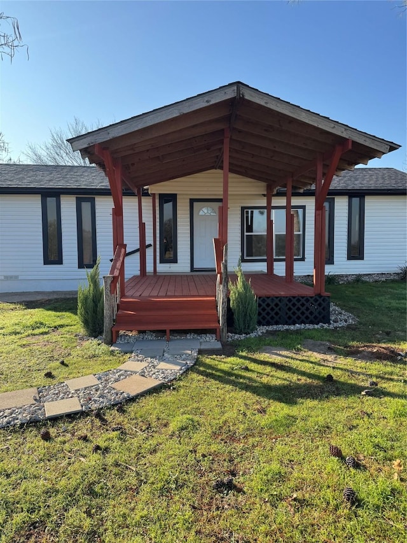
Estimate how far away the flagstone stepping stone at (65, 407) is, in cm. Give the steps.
Edge pixels: (44, 411), (80, 404)
Actual size ≈ 30.9 cm
Size in pixels = √((80 − 44)² + (411 − 404)²) = 37 px
Focal length ≈ 320 px
Distance = focal length × actual size ÷ size in pixels = 320 × 30.9 ÷ 37 = 267.2 cm
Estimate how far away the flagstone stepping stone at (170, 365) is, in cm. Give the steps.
Edge pixels: (157, 365), (184, 365)
Actual size ≈ 30.8 cm
Size in pixels = 184 − 157 = 27 px
Distance = focal length × actual size ÷ size in pixels = 320 × 30.8 ÷ 27 = 365.0 cm
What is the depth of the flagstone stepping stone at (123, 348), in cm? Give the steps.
Edge pixels: (110, 347), (133, 347)
Actual size ≈ 30.3 cm
Size in pixels = 133 − 110 = 23 px
Distance = focal length × actual size ÷ size in pixels = 320 × 30.3 ÷ 23 = 421.6 cm
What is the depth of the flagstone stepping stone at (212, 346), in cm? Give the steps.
Edge pixels: (199, 347), (221, 345)
Actual size ≈ 29.9 cm
Size in pixels = √((221 − 199)² + (347 − 345)²) = 22 px
Distance = focal length × actual size ÷ size in pixels = 320 × 29.9 ÷ 22 = 434.9 cm
